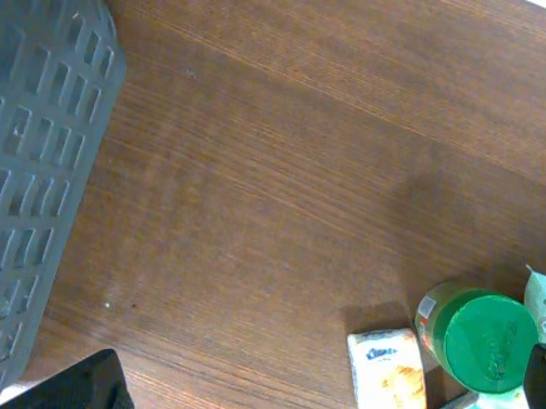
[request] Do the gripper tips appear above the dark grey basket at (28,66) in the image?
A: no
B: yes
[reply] A: no
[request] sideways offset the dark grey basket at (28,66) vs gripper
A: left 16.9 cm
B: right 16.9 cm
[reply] A: left 16.9 cm
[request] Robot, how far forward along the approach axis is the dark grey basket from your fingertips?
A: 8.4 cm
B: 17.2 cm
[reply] B: 17.2 cm
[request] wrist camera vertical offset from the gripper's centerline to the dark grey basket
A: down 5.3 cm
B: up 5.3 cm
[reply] B: up 5.3 cm
